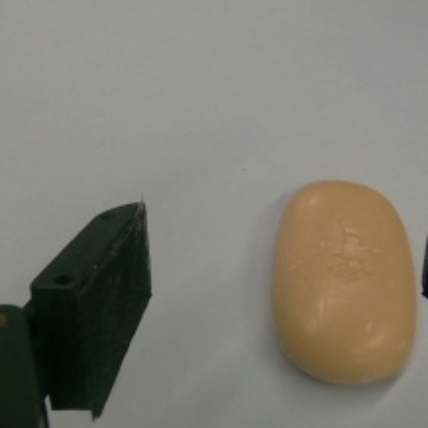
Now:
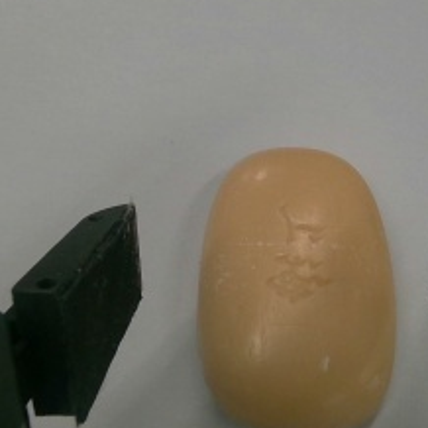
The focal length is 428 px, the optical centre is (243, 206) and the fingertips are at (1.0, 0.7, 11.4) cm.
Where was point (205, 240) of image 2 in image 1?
[277, 240]
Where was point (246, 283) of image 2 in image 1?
[313, 269]
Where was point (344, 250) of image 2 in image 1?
[383, 253]
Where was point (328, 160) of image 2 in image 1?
[370, 191]
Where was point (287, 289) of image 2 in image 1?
[342, 275]
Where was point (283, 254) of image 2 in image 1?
[339, 252]
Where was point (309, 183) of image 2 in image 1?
[357, 205]
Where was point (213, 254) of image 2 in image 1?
[285, 248]
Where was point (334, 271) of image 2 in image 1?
[376, 267]
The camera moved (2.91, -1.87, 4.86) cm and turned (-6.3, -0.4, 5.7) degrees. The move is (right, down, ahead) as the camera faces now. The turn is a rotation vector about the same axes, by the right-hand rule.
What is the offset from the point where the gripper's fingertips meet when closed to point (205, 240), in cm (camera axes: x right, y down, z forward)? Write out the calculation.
In image 1: (277, 240)
Lens distortion: small
With the camera's turn undone = (277, 240) rotated by (6.3, 0.4, -5.7) degrees = (281, 189)
Shift in x = 281 - 205 = 76 px
Pixels from centre = 281 - 243 = 38 px
Depth = (focal length * move right - pixels from centre * move ahead) / shift = (428 * 2.91 - 38 * 4.86) / 76 = (1245.48 - 184.68) / 76 = 1060.8 / 76 = 14.0 cm
Right of the camera = (x - centre x) * depth / focal length = (205 - 243) * 14.0 / 428 = -1.2 cm
Down from the camera = (y - centre y) * depth / focal length = (240 - 206) * 14.0 / 428 = 1.1 cm
Offset = (right, down, depth) - fingertips = (-1.2, 1.1, 14.0) - (1.0, 0.7, 11.4) = (-2.2, 0.4, 2.6) cm
If I closed now, would that point be between the fingertips? no
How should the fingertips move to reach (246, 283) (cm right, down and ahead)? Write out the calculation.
In image 1: (313, 269)
Lens distortion: small
With the camera's turn undone = (313, 269) rotated by (6.3, 0.4, -5.7) degrees = (319, 214)
Shift in x = 319 - 246 = 73 px
Pixels from centre = 319 - 243 = 76 px
Depth = (focal length * move right - pixels from centre * move ahead) / shift = (428 * 2.91 - 76 * 4.86) / 73 = (1245.48 - 369.36) / 73 = 876.12 / 73 = 12.0 cm
Right of the camera = (x - centre x) * depth / focal length = (246 - 243) * 12.0 / 428 = 0.1 cm
Down from the camera = (y - centre y) * depth / focal length = (283 - 206) * 12.0 / 428 = 2.2 cm
Offset = (right, down, depth) - fingertips = (0.1, 2.2, 12.0) - (1.0, 0.7, 11.4) = (-0.9, 1.5, 0.6) cm
If I closed now, would that point be between the fingertips? maybe
